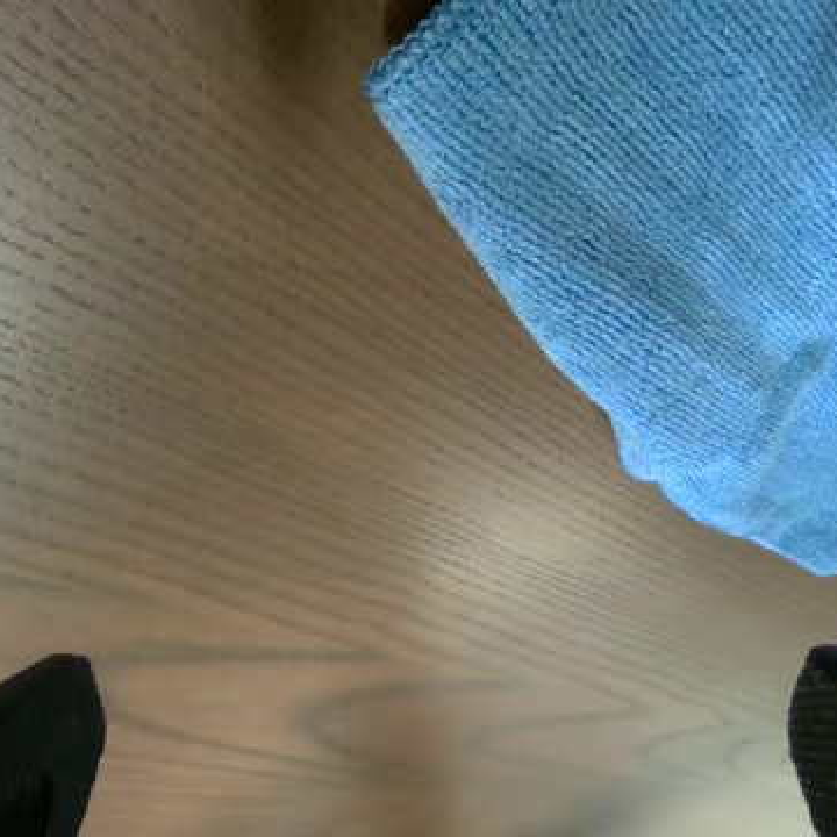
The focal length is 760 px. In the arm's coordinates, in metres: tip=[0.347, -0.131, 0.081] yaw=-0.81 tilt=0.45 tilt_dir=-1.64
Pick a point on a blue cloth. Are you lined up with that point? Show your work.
Blue cloth: at (805, 205)
Where the gripper would land: (294, 285)
Offset right in the picture ~ 0.117 m
Offset up in the picture ~ 0.006 m
Picture right, in the arm's axes = (cos(yaw), sin(yaw)) = (cos(-0.81), sin(-0.81)) = (0.689, -0.724)
Picture up, in the arm's axes = (-sin(yaw), cos(yaw)) = (0.724, 0.689)
Move = offset right * picture right + offset up * picture up = 0.117 * (0.689, -0.724) + 0.006 * (0.724, 0.689) = (0.085, -0.081) m
Goal = tip + move = (0.347, -0.131) + (0.085, -0.081) = (0.432, -0.212) m
Length of the move = sqrt(0.085**2 + (-0.081)**2) = 0.117 m
Lined up (within 0.02 m)? 0.117 >= 0.02, so no
